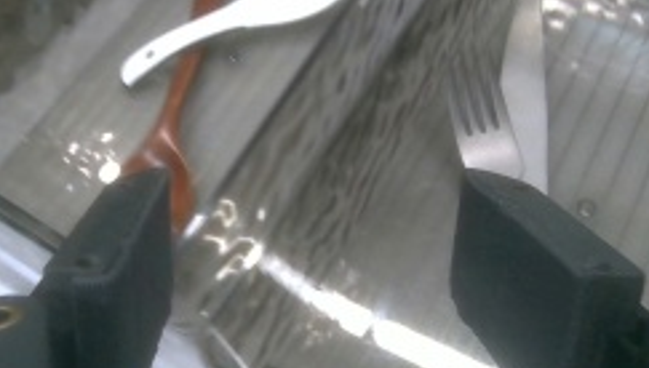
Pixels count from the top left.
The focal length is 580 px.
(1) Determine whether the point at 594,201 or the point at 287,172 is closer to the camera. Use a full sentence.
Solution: Looking at the point at 594,201 and the point at 287,172, the camera sits closer to the point at 287,172.
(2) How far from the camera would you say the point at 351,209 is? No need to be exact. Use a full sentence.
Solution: The camera is separated from the point at 351,209 by 23 cm.
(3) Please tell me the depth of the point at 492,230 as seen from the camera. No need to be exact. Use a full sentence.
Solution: Along the camera's viewing axis, the point at 492,230 is 9 cm out.
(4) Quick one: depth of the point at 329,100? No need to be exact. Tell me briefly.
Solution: The depth at the point at 329,100 is 21 cm.
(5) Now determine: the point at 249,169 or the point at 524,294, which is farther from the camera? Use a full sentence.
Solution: When the point at 249,169 and the point at 524,294 are compared by camera distance, the farther is the point at 249,169.
